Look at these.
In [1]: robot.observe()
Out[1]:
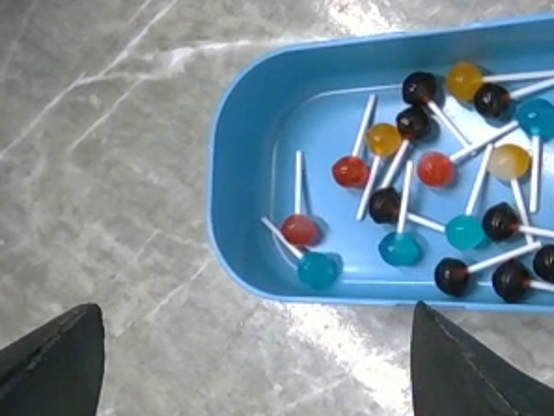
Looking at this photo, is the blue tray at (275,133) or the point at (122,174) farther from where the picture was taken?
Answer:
The point at (122,174).
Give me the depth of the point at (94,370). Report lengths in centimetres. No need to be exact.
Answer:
Approximately 14 cm.
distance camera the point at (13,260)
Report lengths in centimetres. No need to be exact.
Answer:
Approximately 41 cm.
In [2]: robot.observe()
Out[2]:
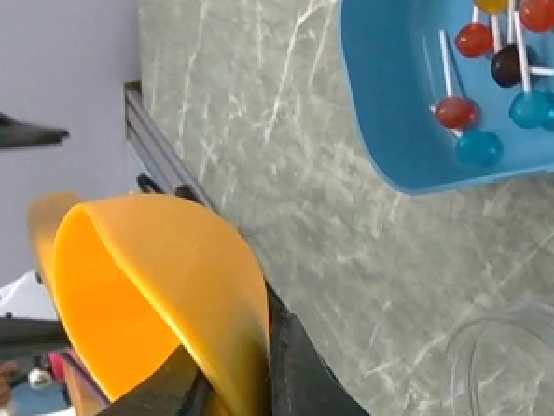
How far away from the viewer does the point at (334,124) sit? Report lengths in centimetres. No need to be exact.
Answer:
Approximately 43 cm.
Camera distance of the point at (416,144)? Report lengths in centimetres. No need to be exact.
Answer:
Approximately 32 cm.
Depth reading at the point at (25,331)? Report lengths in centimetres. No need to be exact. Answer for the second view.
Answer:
Approximately 25 cm.
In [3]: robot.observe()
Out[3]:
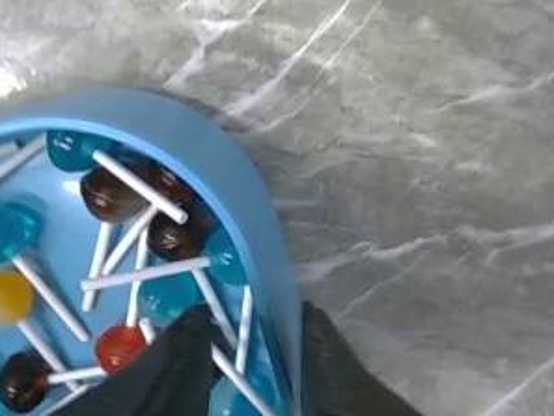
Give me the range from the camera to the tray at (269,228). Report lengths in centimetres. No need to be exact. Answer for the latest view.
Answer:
Approximately 17 cm.
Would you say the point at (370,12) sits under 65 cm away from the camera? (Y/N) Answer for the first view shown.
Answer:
Y.
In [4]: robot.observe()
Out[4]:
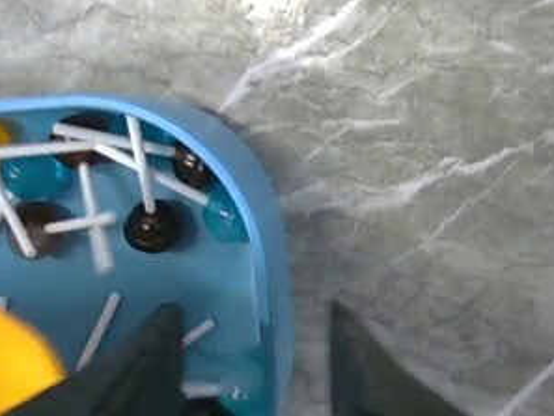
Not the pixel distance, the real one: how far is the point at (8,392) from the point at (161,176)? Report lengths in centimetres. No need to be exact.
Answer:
Approximately 6 cm.
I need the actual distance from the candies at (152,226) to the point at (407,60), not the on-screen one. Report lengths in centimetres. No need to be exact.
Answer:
Approximately 7 cm.
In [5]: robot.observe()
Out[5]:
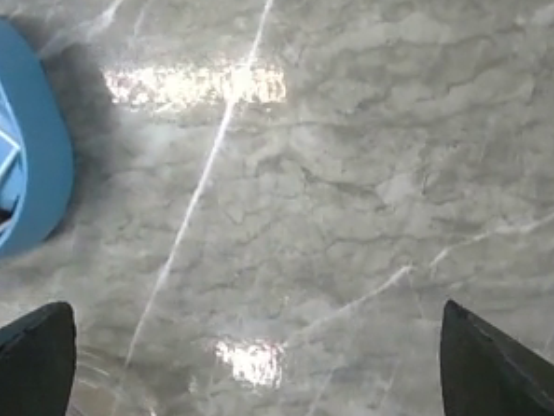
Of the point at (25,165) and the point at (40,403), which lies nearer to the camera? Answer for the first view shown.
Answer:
The point at (40,403).
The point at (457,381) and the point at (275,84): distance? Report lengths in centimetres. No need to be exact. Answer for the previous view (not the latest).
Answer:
Approximately 9 cm.
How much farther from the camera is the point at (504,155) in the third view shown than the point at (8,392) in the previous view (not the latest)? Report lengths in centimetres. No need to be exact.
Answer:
2 cm.
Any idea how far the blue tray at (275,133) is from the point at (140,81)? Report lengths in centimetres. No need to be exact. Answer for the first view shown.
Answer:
Approximately 9 cm.
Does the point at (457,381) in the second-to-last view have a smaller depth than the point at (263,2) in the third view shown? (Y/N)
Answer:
N.
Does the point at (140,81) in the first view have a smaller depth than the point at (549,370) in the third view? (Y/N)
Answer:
N.
